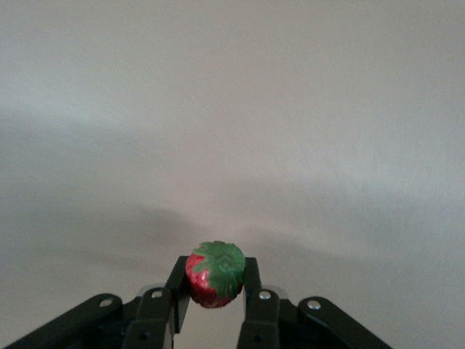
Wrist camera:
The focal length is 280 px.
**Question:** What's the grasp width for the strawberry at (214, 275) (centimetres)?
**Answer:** roughly 2.8 cm

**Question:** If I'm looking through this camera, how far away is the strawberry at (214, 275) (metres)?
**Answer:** roughly 0.127 m

